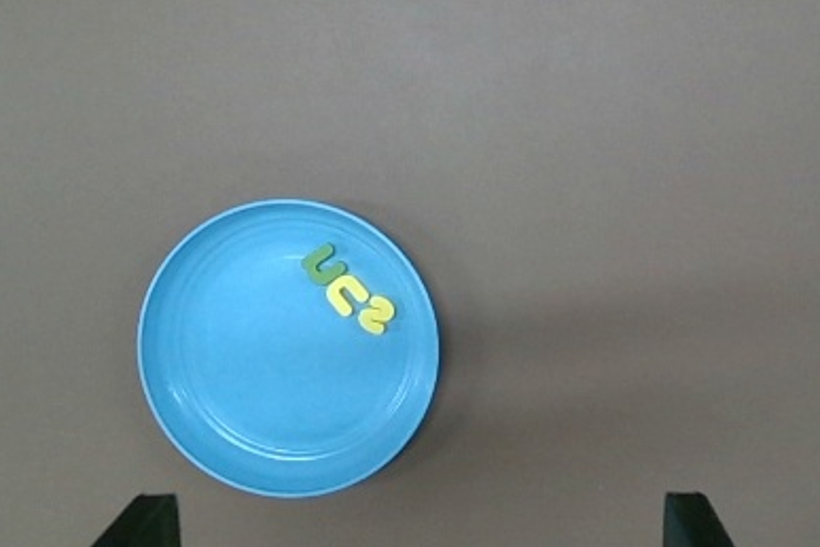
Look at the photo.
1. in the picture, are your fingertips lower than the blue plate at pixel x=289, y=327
Yes.
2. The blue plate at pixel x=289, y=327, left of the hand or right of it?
Left.
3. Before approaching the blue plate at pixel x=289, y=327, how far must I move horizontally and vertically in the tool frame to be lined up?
117 millimetres to the left and 58 millimetres down.
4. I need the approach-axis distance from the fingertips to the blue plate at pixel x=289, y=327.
Approx. 386 millimetres.
